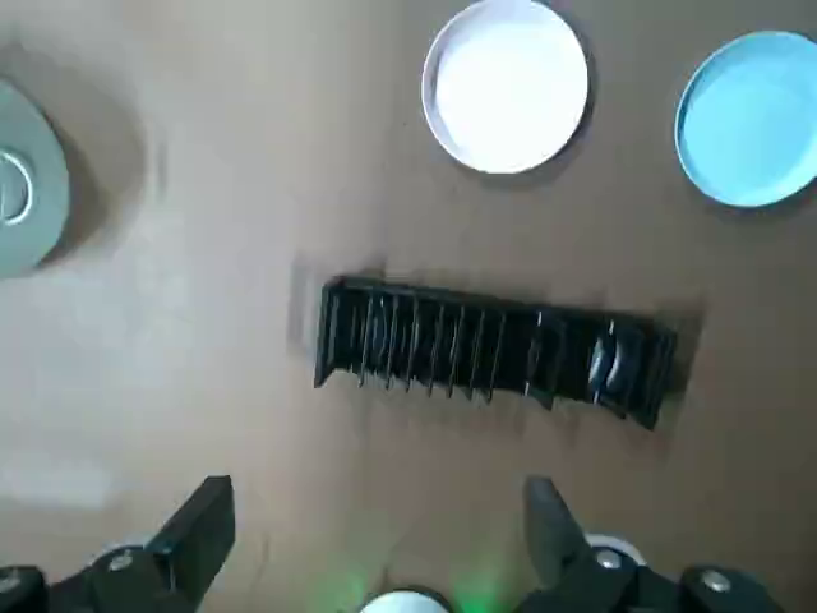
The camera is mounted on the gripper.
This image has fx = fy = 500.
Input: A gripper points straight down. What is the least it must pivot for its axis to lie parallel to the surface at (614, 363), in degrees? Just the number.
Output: 62
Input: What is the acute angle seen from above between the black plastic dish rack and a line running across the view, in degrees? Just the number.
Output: 7
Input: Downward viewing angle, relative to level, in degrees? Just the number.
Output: 79
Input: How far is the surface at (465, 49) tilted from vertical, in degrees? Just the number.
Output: 88
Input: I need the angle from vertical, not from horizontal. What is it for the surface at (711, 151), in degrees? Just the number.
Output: 89
